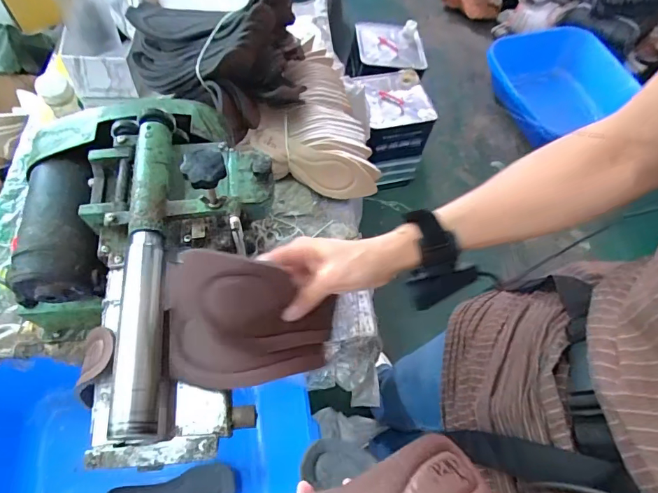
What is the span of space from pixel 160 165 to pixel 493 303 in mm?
438

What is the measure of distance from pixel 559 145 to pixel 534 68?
1.533 meters

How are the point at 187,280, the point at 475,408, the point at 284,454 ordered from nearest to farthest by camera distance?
the point at 187,280
the point at 475,408
the point at 284,454

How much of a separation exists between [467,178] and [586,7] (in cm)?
80.3

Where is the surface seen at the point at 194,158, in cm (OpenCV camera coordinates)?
(-11.7, -7.6, 36.7)

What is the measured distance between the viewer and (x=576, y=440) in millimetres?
337

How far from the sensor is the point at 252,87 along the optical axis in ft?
2.258

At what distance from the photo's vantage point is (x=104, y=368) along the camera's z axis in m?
0.371

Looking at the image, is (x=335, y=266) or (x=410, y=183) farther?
(x=410, y=183)

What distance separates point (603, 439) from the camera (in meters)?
0.322

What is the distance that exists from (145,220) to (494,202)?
321mm

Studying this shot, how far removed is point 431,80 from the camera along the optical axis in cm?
165.9

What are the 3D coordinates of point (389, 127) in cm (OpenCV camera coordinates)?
(18.0, -35.6, 129.3)

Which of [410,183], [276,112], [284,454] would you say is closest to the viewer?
[276,112]

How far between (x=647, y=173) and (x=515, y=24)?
1.803 m

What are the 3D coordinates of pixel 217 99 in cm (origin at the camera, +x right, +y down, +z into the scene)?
(-18.0, -23.5, 67.7)

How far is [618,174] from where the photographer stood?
35.5cm

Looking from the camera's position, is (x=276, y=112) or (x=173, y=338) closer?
(x=173, y=338)

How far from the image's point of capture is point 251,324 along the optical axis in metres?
0.366

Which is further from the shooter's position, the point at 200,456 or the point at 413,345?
the point at 413,345

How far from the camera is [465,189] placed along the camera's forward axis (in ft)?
5.001

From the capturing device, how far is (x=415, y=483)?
0.841 ft

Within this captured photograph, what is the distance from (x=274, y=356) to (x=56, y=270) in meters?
0.268
